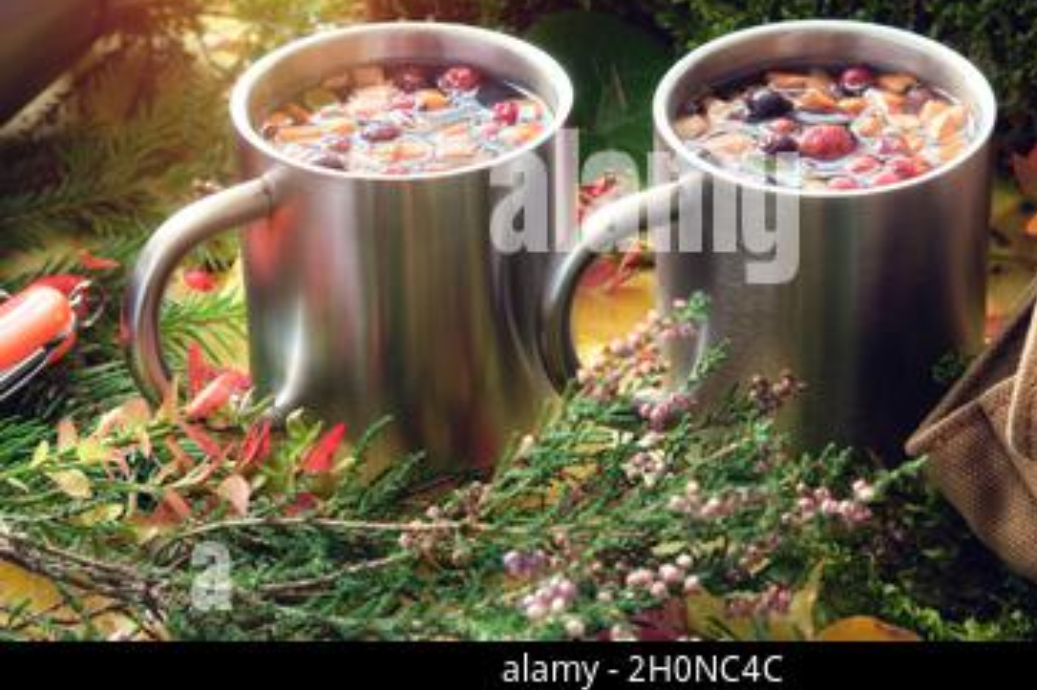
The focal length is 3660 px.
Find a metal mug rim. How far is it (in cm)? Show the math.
Location: (413, 27)
Endpoints: (230, 101), (571, 87)
Span in pixels = sqrt((571 - 230)**2 + (101 - 87)**2) = 341 px
Physical span ~ 8.2 cm
Depth = focal length * physical span / span in pixels = 3660 * 8.2 / 341 = 88.0 cm
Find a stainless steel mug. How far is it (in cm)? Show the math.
Location: (843, 244)
Endpoints: (666, 78), (935, 399)
Span in pixels = sqrt((935 - 666)**2 + (399 - 78)**2) = 419 px
Physical span ~ 9.7 cm
Depth = focal length * physical span / span in pixels = 3660 * 9.7 / 419 = 84.7 cm
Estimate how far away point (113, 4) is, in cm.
103.3
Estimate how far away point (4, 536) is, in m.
0.838
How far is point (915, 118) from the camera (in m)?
0.879
